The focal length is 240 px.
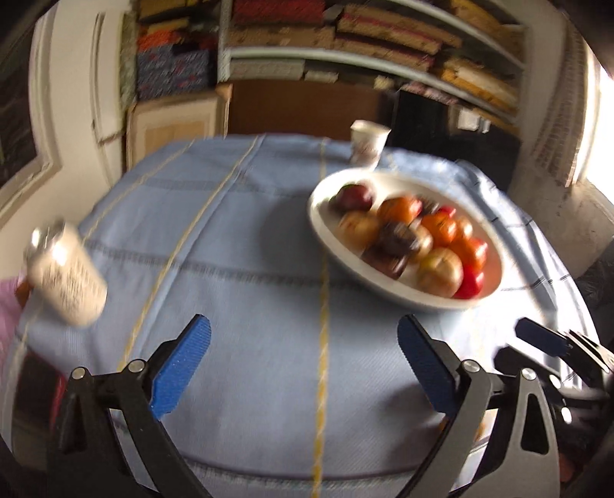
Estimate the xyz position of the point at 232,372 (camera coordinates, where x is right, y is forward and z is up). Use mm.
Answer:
(-51, 149, -87)

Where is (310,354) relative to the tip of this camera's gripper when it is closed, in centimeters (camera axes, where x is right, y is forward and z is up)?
(0.5, 3.6, -4.2)

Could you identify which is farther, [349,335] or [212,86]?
[212,86]

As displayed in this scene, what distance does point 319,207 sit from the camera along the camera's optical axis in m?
0.264

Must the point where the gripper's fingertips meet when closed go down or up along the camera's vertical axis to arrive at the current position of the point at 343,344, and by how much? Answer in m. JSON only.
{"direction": "down", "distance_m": 0.038}

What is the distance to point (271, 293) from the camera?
0.205 metres

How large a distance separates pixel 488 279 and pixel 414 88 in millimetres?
1332

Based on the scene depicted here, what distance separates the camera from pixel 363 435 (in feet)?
0.395

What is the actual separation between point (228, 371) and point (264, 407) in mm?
38

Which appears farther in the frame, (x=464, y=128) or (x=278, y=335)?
(x=464, y=128)

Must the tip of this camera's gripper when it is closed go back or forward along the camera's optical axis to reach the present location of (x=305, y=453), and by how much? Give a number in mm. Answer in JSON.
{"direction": "back", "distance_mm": 20}

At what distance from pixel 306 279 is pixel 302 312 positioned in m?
0.038

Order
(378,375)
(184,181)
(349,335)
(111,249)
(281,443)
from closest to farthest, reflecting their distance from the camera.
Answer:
1. (281,443)
2. (378,375)
3. (349,335)
4. (111,249)
5. (184,181)

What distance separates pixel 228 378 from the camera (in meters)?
0.145

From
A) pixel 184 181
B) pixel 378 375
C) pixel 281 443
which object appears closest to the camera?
pixel 281 443

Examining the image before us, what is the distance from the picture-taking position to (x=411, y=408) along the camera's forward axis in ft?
0.439

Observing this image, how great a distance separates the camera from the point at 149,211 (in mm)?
277

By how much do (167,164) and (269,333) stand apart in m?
0.405

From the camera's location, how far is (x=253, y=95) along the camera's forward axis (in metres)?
1.012

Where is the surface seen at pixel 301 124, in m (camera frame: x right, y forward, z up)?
(-0.014, 1.115, 0.675)

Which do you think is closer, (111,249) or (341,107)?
(111,249)

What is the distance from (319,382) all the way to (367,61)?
135.3cm

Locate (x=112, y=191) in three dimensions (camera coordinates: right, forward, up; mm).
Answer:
(-331, 299, 106)

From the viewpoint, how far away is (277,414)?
0.130 meters

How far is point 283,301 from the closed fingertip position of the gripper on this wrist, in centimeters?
7.2

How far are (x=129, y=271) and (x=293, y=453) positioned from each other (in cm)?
22.9

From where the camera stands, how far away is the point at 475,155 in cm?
105.3
